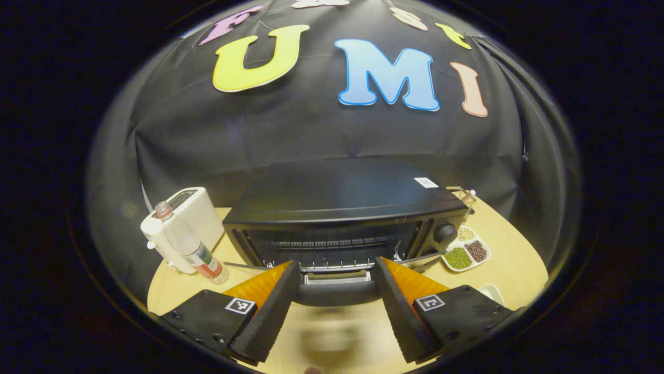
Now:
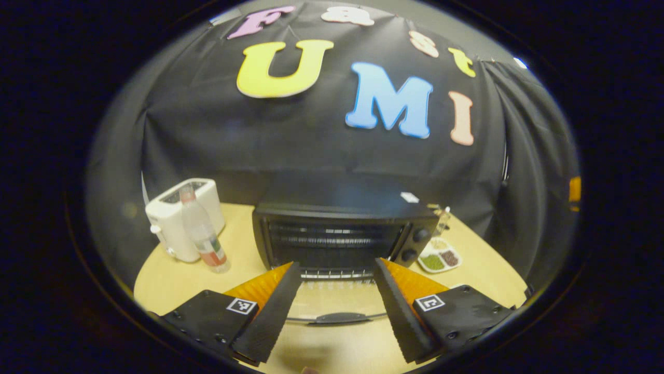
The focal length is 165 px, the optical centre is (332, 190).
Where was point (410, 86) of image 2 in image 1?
[406, 57]
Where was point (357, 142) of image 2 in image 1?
[357, 122]
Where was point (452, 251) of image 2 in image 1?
[479, 241]
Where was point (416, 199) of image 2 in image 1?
[433, 185]
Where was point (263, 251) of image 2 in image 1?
[251, 265]
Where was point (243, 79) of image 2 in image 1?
[219, 77]
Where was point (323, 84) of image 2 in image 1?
[307, 67]
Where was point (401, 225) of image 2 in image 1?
[417, 222]
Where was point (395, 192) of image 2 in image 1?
[409, 176]
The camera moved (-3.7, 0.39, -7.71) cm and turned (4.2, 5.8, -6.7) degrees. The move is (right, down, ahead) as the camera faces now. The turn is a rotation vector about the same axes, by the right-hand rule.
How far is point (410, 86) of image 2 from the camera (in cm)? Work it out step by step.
Same point in image 1: (406, 57)
Lens distortion: too large to triangulate
Depth ~ 47.5 cm
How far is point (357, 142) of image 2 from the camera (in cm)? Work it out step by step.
Same point in image 1: (357, 122)
Lens distortion: too large to triangulate
Depth ~ 56.0 cm
